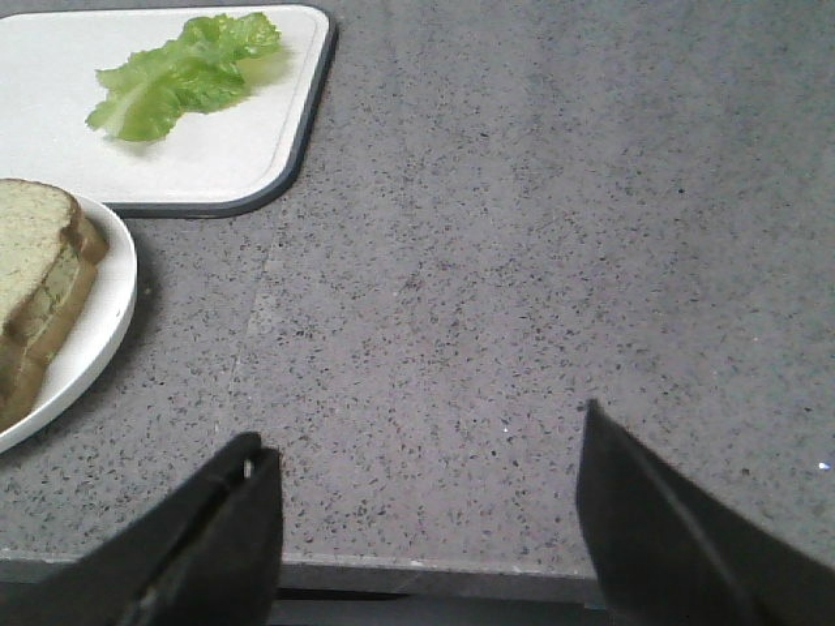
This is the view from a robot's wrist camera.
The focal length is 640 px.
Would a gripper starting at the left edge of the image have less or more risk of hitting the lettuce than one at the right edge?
more
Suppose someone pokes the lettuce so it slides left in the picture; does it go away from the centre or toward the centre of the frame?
away from the centre
